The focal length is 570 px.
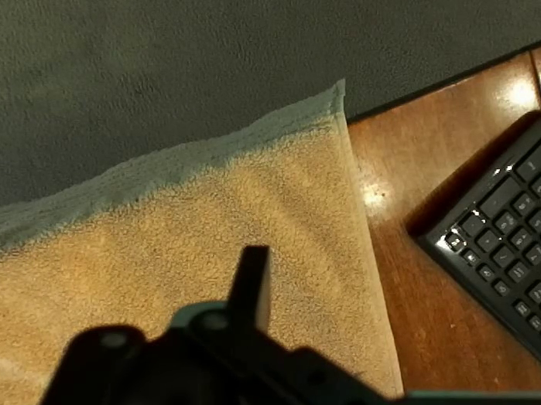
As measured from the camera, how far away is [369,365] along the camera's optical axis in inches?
17.98

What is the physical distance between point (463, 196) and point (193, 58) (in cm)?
81.6

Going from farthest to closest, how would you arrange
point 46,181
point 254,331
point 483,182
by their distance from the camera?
point 46,181 → point 483,182 → point 254,331

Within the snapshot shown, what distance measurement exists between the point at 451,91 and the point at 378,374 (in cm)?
23.3

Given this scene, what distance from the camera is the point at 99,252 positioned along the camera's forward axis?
1.369ft

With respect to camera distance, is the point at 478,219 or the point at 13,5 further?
the point at 13,5

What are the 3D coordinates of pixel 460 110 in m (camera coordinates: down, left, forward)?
(-0.067, -0.138, 0.403)

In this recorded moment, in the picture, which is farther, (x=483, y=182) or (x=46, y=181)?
(x=46, y=181)

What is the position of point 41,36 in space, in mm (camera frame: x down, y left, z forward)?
(-309, 423, 1095)

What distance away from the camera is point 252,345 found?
10.6 cm

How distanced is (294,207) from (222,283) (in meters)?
0.080

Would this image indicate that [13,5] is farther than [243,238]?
Yes

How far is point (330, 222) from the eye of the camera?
1.375ft

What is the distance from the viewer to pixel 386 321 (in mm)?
447

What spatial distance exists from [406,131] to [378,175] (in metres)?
0.039

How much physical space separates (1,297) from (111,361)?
36.1 cm

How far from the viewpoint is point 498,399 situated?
0.304ft

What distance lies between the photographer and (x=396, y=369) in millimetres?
459

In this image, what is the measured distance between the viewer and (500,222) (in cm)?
40.8

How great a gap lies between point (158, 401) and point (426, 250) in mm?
339

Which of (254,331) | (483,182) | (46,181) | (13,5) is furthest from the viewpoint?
(46,181)

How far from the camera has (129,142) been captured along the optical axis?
1159 mm

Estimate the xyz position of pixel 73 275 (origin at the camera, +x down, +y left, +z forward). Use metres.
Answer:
(0.053, 0.141, 0.421)
